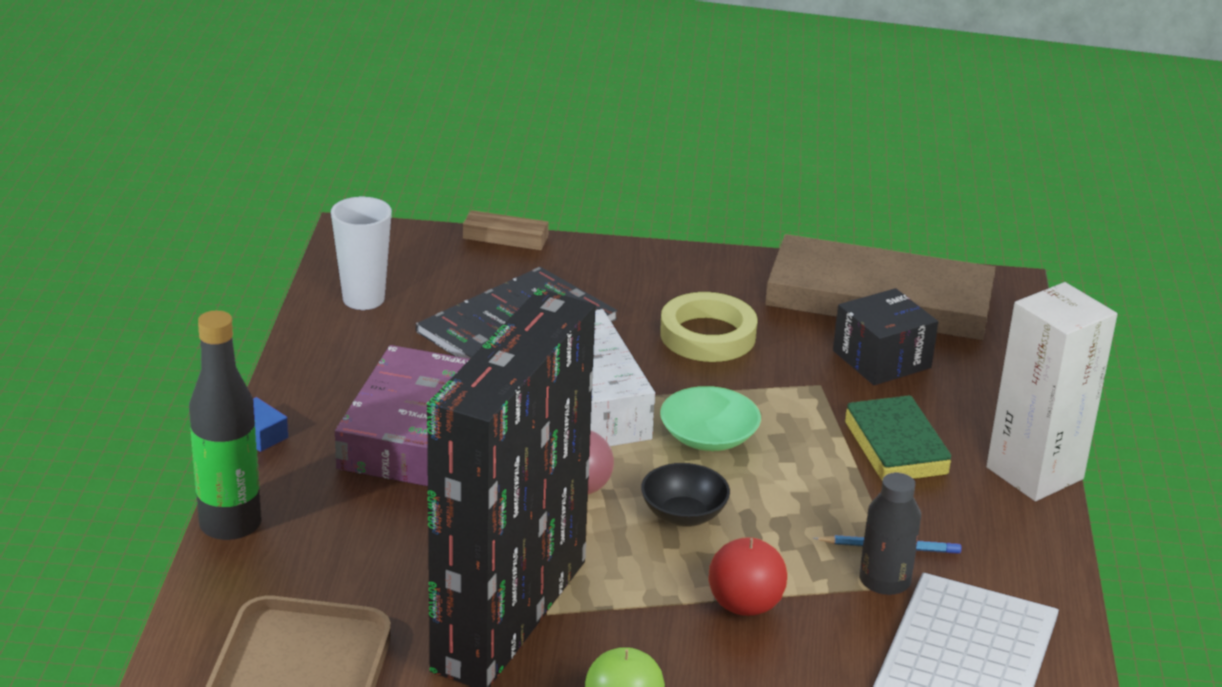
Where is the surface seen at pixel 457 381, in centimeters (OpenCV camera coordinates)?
(-12.6, 3.1, 169.6)

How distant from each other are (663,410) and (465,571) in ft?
1.47

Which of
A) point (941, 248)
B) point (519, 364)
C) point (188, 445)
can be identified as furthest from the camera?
point (941, 248)

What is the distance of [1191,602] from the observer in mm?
3060

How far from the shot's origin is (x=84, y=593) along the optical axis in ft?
9.77

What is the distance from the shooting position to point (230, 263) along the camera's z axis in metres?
3.77

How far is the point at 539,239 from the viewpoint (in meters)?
2.45

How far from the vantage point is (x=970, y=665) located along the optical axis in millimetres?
1839

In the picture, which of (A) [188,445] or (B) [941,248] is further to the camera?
(B) [941,248]

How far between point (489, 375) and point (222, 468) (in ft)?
1.17

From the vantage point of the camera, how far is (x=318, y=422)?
2.14 m

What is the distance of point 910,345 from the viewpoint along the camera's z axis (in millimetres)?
2241

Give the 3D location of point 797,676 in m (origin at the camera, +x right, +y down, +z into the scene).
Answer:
(0.167, 0.299, 1.843)

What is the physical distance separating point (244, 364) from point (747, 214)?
1062 millimetres

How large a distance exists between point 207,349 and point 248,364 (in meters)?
1.64

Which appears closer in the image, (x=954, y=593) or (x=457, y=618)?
(x=457, y=618)

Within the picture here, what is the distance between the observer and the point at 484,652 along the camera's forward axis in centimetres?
178.3

